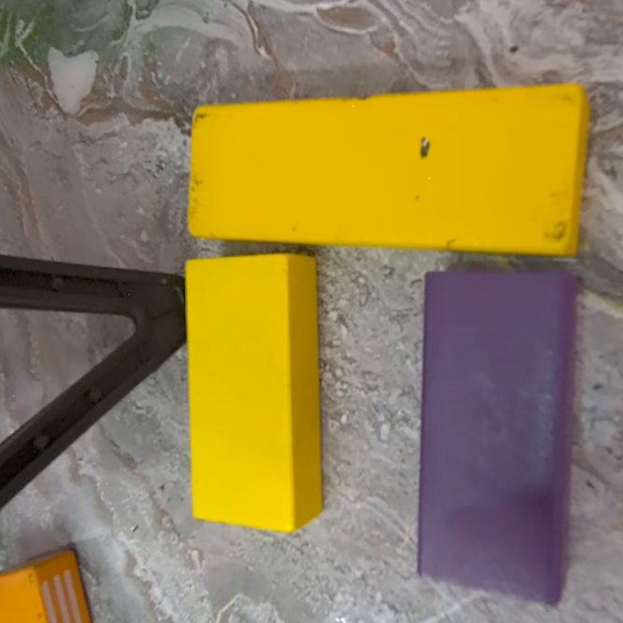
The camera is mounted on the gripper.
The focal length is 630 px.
Measured across, the purple block seen at column 497, row 381 comes to 2.9 cm.
Relative to the camera, the orange block seen at column 33, row 602 sits at a depth of 18.3 cm.
Lengthwise, the purple block seen at column 497, row 381 comes in at around 5.9 cm.
